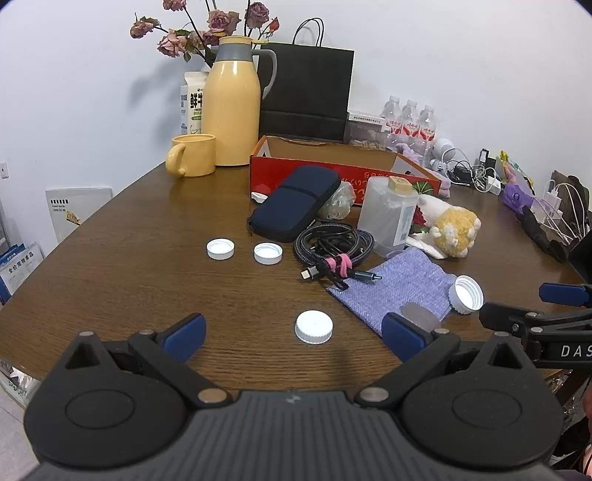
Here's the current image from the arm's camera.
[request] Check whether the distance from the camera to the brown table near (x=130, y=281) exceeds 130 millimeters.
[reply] Yep.
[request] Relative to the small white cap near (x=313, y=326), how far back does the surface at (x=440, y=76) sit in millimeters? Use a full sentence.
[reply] The surface at (x=440, y=76) is farther from the camera than the small white cap near (x=313, y=326) by 489 millimeters.
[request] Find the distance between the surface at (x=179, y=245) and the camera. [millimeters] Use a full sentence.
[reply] In this image, the depth of the surface at (x=179, y=245) is roughly 305 millimeters.
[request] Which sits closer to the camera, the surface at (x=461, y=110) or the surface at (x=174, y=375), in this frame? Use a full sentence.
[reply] The surface at (x=461, y=110) and the surface at (x=174, y=375) differ in depth, and the closer of them is the surface at (x=174, y=375).
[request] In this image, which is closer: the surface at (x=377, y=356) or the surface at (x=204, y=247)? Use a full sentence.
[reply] Between the surface at (x=204, y=247) and the surface at (x=377, y=356), the nearer to the camera turns out to be the surface at (x=377, y=356).
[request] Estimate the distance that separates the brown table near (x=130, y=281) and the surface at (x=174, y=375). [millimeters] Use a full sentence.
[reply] The segment joining the brown table near (x=130, y=281) and the surface at (x=174, y=375) has a length of 218 millimeters.
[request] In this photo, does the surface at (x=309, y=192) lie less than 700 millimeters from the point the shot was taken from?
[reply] Yep.
